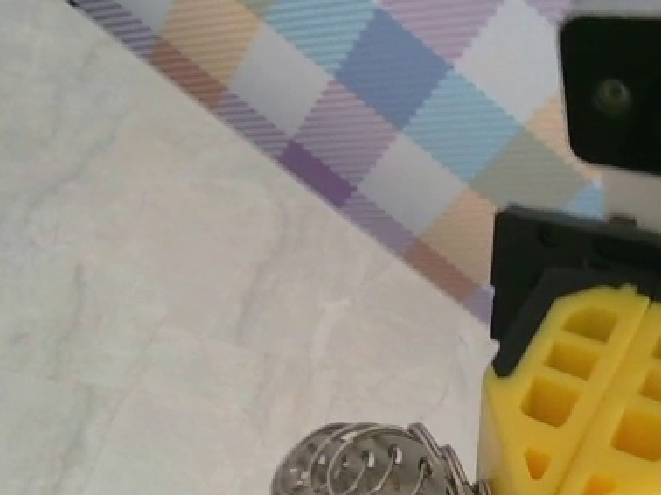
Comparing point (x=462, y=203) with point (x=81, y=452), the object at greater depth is point (x=462, y=203).
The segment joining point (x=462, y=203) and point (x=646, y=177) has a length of 22 in.
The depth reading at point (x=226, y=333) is 21 in.
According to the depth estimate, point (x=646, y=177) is 6 in from the camera.
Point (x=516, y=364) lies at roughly 6 in from the camera.
